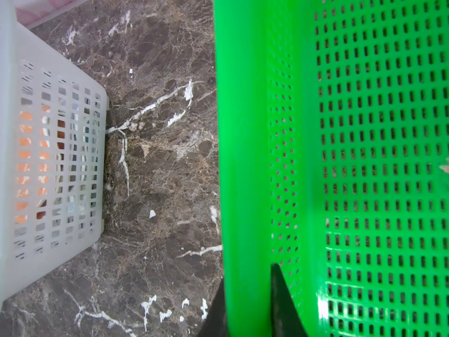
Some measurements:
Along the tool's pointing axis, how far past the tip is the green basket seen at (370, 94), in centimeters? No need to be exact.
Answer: 9 cm
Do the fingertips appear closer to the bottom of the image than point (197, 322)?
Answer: no
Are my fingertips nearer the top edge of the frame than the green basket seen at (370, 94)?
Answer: no
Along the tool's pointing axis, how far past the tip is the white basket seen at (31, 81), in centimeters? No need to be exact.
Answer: 12 cm
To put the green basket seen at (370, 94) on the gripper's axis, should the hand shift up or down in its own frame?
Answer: up
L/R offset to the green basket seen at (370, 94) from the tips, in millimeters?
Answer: right by 91 mm
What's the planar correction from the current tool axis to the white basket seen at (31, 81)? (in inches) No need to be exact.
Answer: left by 7 in, then up by 3 in
